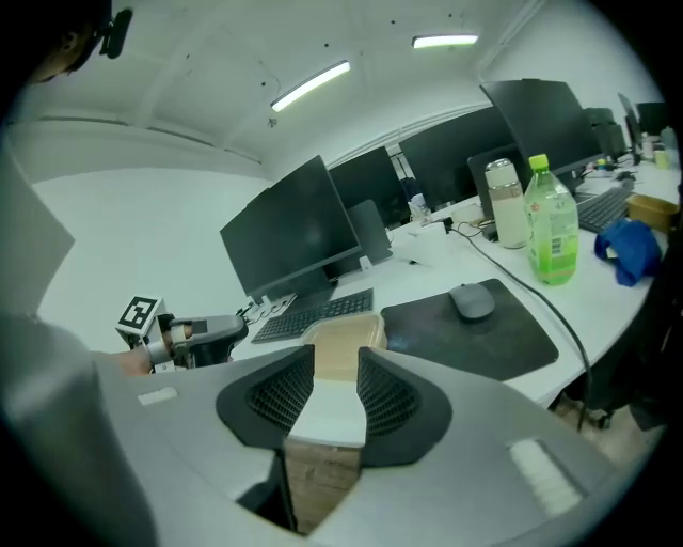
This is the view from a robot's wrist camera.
Question: For this image, is the mouse less than 30 cm away from the camera?
Answer: Yes

Question: Where in the image do you see a tan container, and how far from the camera (in cm)?
Answer: x=344, y=341, 30.1 cm

Question: Can you see the desk?
Answer: Yes

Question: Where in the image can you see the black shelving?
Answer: I'd need a view that shows the black shelving, and this one doesn't.

Question: Is the surface at x=383, y=261 in excess of 200 cm from the lens?
Answer: No

